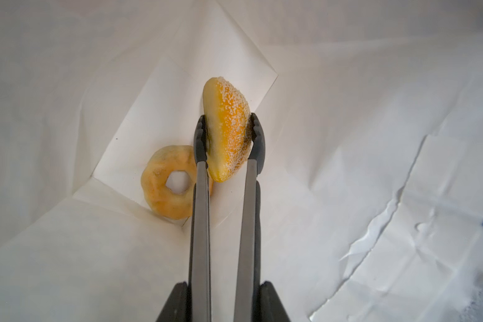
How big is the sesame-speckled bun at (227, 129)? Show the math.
Actual size ≈ 6.9 cm
Opposite edges: (224, 79), (231, 176)
Size in the image = √((231 − 224)² + (176 − 79)²) = 97 px
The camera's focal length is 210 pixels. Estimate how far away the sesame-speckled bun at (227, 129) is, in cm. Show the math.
Depth = focal length × actual size / size in the image = 210 × 6.9 / 97 = 14.9 cm
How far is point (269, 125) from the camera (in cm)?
29.7
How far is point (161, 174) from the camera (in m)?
0.27
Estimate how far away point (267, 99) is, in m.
0.31
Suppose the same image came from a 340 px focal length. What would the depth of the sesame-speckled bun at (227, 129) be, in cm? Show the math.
Depth = focal length × actual size / size in the image = 340 × 6.9 / 97 = 24.2 cm
